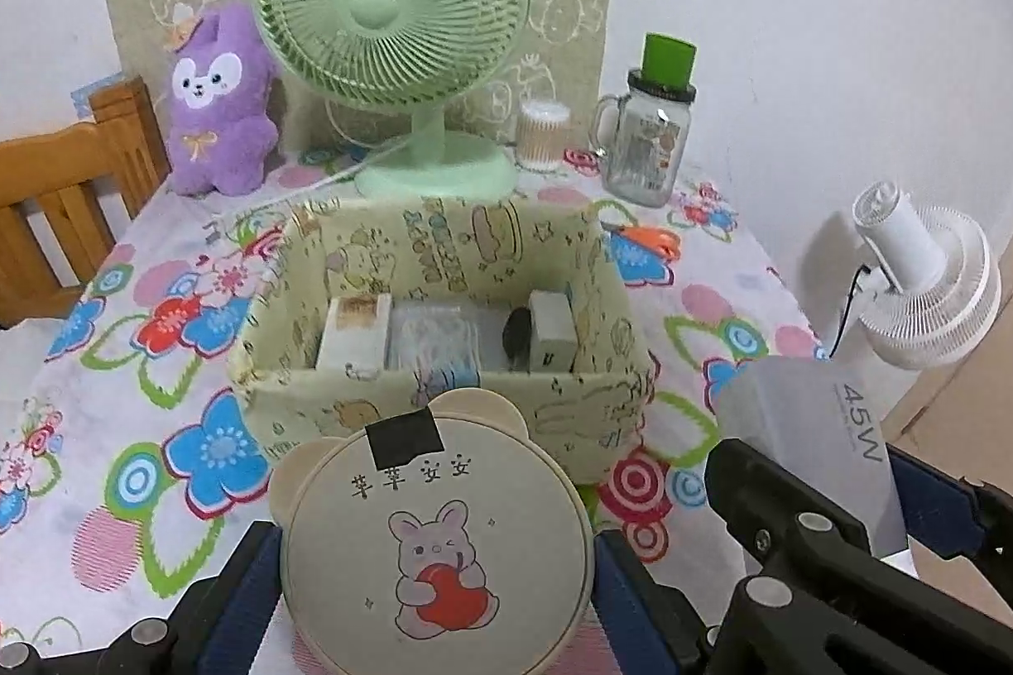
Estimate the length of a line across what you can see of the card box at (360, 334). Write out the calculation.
True span ≈ 4.6 cm
Opposite edges: (323, 329), (389, 338)
Span in the image = sqrt((389 - 323)^2 + (338 - 329)^2) = 67 px
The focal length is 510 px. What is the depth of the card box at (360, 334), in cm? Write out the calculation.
Distance = focal length * true span / span in the image = 510 * 4.6 / 67 = 35.0 cm
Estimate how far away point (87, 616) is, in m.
0.23
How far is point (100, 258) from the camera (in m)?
0.65
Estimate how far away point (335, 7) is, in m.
0.28
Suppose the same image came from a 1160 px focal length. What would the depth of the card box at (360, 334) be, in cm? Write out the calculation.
Distance = focal length * true span / span in the image = 1160 * 4.6 / 67 = 79.6 cm
